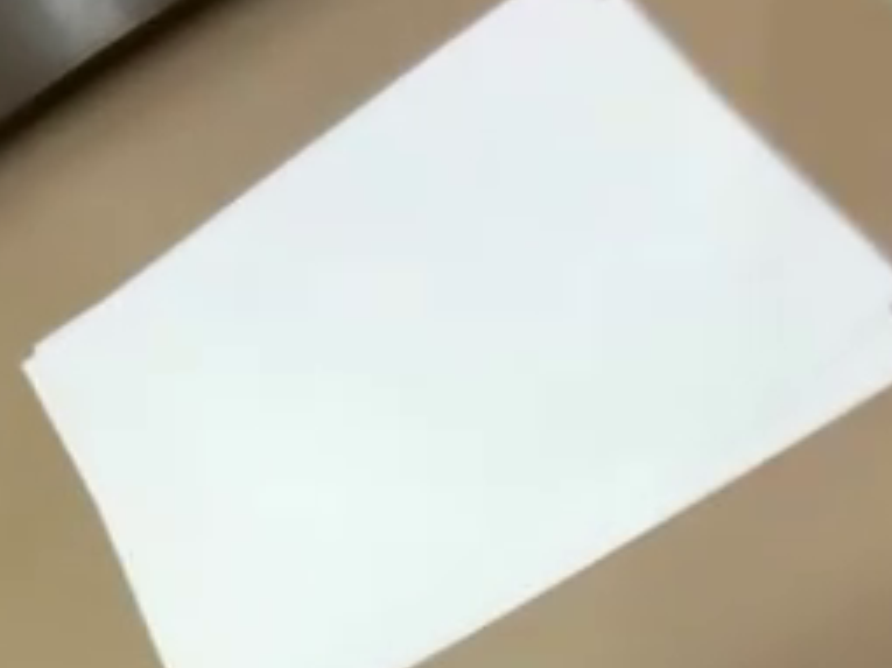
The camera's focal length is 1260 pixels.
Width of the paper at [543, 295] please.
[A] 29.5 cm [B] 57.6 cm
A
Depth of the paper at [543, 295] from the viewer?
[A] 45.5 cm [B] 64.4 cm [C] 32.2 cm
A
